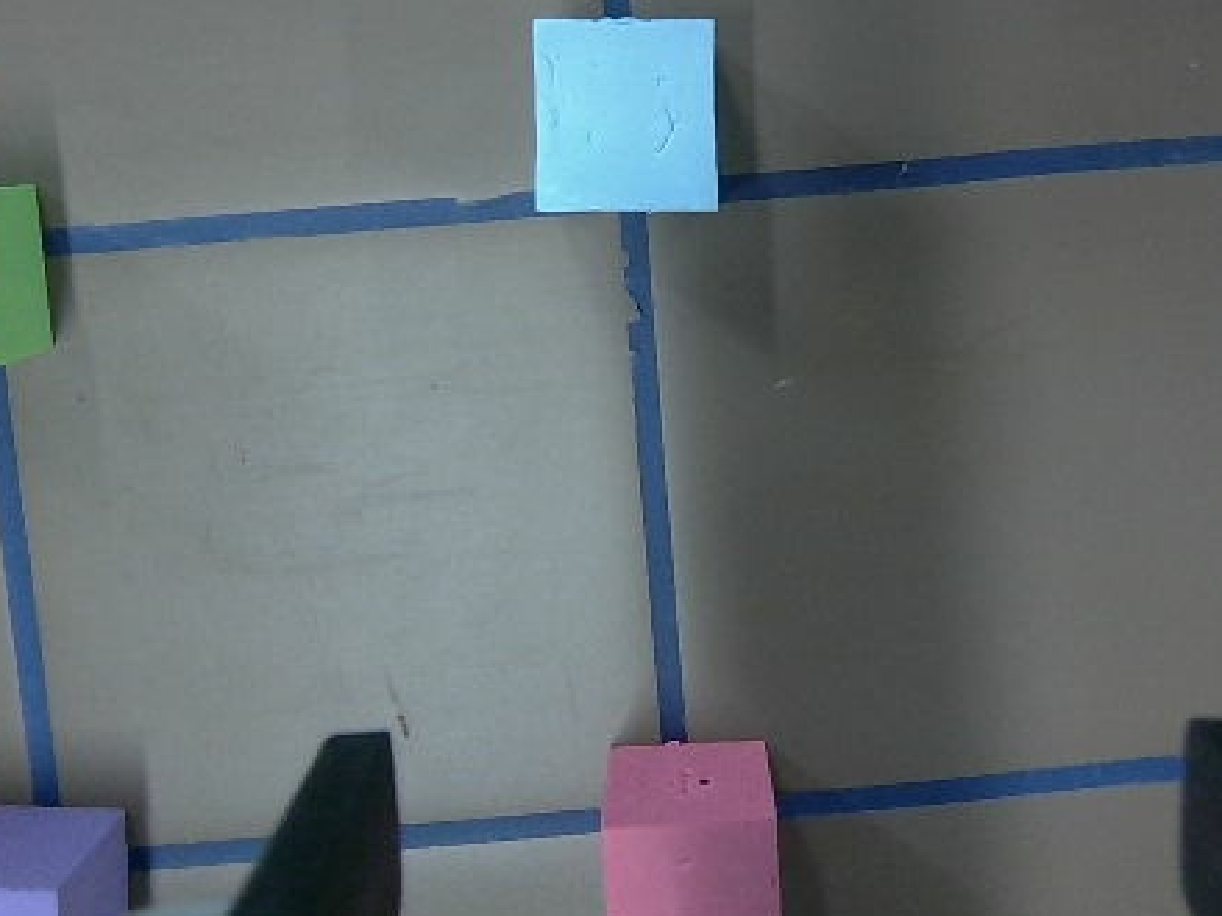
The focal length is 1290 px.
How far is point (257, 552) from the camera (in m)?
0.48
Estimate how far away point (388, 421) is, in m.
0.48
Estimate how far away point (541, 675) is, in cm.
49.2
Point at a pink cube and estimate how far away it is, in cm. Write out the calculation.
Position in the image: (691, 845)
Endpoints: (602, 847), (778, 847)
Apparent size = 778 - 602 = 176 px
Actual size ≈ 6.0 cm
Distance = focal length × actual size / apparent size = 1290 × 6.0 / 176 = 44.0 cm
